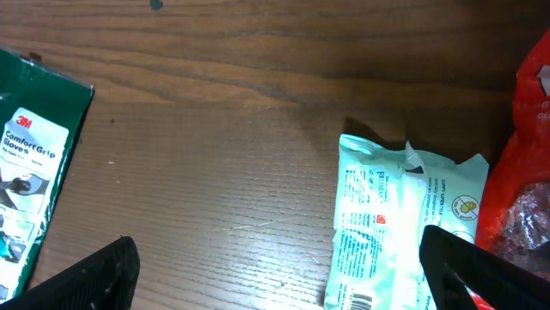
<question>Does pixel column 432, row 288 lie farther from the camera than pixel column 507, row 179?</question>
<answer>no</answer>
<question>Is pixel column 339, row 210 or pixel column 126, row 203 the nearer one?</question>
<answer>pixel column 339, row 210</answer>
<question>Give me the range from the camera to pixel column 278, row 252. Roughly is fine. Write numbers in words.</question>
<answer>twenty centimetres</answer>
